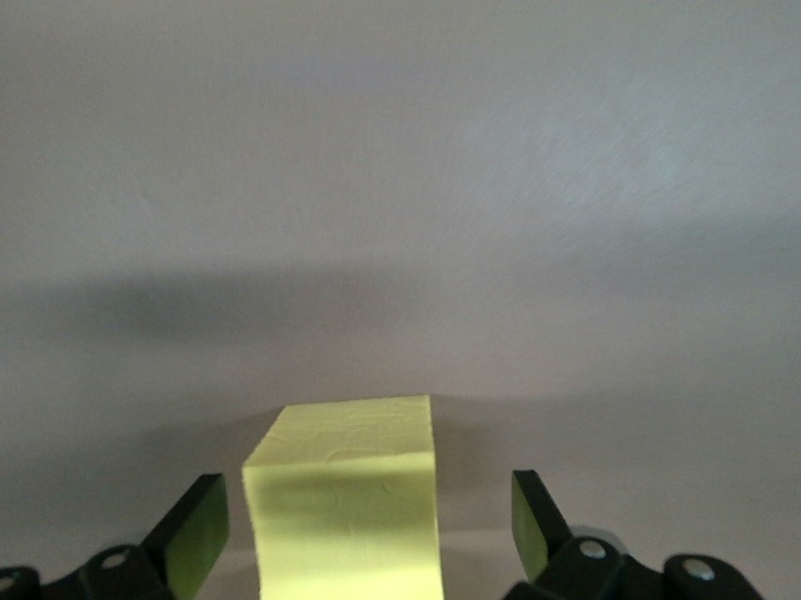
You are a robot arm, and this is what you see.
Input: Say the move that gets the fingers lined up with the yellow block. (Unit: centimeters) Tell me briefly.
Output: 0.9 centimetres left and 0.5 centimetres up in the tool frame.
